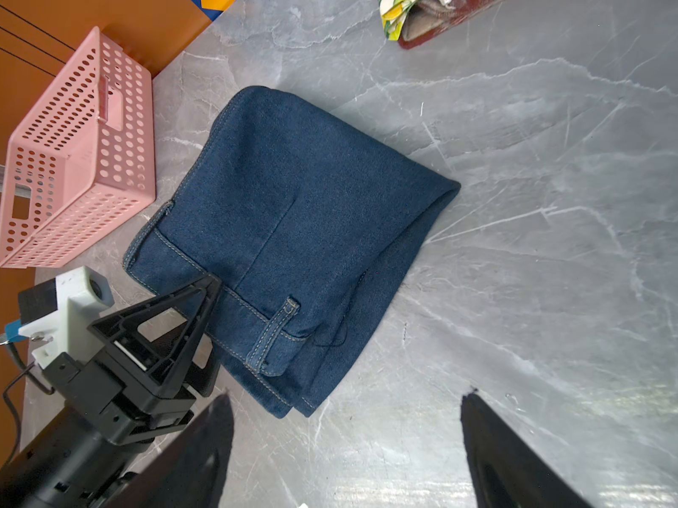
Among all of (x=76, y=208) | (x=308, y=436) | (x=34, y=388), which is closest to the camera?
(x=308, y=436)

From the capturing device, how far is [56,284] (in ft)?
0.741

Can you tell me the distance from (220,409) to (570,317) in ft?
0.670

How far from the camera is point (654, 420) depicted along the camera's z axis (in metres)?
0.156

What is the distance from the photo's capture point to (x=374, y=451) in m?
0.229

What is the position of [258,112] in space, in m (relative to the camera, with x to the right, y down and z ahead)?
(-0.074, -0.124, 0.264)

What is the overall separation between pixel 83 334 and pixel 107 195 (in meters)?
0.243

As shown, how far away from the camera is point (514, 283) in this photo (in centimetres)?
19.6

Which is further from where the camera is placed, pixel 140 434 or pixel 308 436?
pixel 308 436

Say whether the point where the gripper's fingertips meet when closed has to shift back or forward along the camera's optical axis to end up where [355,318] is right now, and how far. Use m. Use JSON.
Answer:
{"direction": "forward", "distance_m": 0.149}

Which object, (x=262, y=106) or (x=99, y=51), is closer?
(x=262, y=106)

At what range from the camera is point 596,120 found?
0.602 ft

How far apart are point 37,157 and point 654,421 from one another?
3.038 feet

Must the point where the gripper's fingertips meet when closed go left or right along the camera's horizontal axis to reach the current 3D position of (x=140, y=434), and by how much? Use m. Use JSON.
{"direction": "left", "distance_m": 0.125}

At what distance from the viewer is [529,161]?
200 millimetres

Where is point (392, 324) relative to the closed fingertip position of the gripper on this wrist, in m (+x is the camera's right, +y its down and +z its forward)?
(0.043, 0.006, 0.138)

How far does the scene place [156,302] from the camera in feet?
0.687

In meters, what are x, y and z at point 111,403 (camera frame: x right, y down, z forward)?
(-0.136, 0.083, 0.177)

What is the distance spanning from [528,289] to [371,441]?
0.161 metres

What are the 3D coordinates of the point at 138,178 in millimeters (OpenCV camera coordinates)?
(-286, -102, 414)

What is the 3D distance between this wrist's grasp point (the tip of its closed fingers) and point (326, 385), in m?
0.169

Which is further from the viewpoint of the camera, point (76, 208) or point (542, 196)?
point (76, 208)

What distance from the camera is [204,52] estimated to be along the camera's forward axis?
1.391 feet

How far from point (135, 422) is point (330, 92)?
0.993ft

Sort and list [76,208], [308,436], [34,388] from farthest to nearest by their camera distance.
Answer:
[34,388] → [76,208] → [308,436]

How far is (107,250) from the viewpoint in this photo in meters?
0.483

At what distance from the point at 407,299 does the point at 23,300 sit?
11.37 inches
